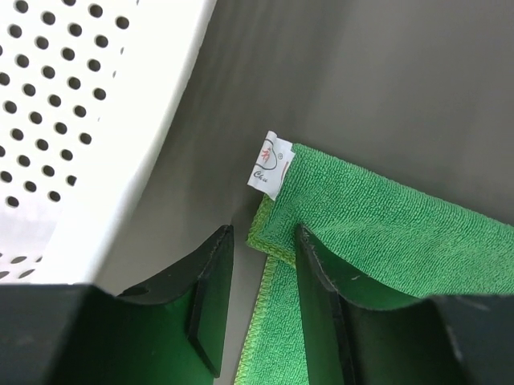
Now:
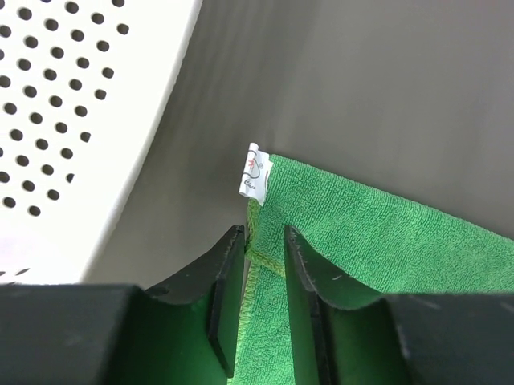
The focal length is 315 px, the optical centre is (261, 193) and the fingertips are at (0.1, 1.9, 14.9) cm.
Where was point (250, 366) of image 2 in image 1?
[266, 362]
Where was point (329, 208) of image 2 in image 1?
[353, 207]
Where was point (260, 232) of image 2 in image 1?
[275, 224]
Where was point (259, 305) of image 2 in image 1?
[274, 301]
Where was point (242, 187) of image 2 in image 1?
[251, 179]
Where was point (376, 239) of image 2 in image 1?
[406, 241]
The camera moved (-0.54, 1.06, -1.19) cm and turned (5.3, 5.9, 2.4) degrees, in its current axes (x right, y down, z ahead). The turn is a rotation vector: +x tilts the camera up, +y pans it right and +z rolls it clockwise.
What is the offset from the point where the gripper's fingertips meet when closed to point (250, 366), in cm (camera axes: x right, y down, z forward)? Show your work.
Same point in image 1: (266, 362)
Lens distortion: small
Corrected for the turn = (266, 362) rotated by (-5.3, -5.9, -2.4) degrees = (241, 402)
Shift in y = 402 − 366 = 36 px
Pixels from centre = 402 − 193 = 209 px
Depth = (focal length × move down − pixels from centre × move ahead) ÷ shift = (315 × 1.06 − 209 × (-1.19)) ÷ 36 = (333.9 − (-248.71)) ÷ 36 = 582.61 ÷ 36 = 16.2 cm
Right of the camera = (x − centre x) × depth ÷ focal length = (250 − 261) × 16.2 ÷ 315 = -0.6 cm
Down from the camera = (y − centre y) × depth ÷ focal length = (366 − 193) × 16.2 ÷ 315 = 8.9 cm
From the fingertips = (right, down, depth) − fingertips = (-0.6, 8.9, 16.2) − (0.1, 1.9, 14.9) = (-0.7, 7.0, 1.3) cm
If I closed now, would that point be between the fingertips? no
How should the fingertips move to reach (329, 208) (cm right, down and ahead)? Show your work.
Same point in image 1: (353, 207)
Lens distortion: small
Corrected for the turn = (353, 207) rotated by (-5.3, -5.9, -2.4) degrees = (320, 233)
Shift in y = 233 − 208 = 25 px
Pixels from centre = 233 − 193 = 40 px
Depth = (focal length × move down − pixels from centre × move ahead) ÷ shift = (315 × 1.06 − 40 × (-1.19)) ÷ 25 = (333.9 − (-47.6)) ÷ 25 = 381.5 ÷ 25 = 15.3 cm
Right of the camera = (x − centre x) × depth ÷ focal length = (329 − 261) × 15.3 ÷ 315 = 3.3 cm
Down from the camera = (y − centre y) × depth ÷ focal length = (208 − 193) × 15.3 ÷ 315 = 0.7 cm
From the fingertips = (right, down, depth) − fingertips = (3.3, 0.7, 15.3) − (0.1, 1.9, 14.9) = (3.2, -1.2, 0.4) cm
If I closed now, would that point be between the fingertips? maybe
